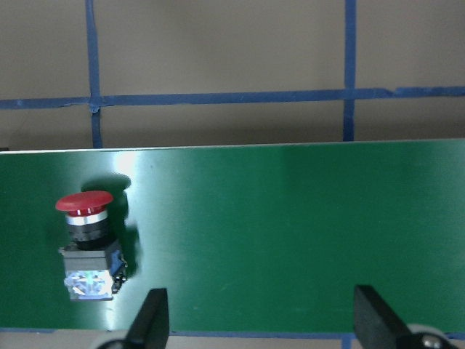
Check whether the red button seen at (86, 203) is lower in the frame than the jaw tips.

no

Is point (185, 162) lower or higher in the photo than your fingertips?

higher

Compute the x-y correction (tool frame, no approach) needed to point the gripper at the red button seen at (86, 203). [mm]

left 120 mm, up 29 mm

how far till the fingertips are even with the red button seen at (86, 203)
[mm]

87 mm

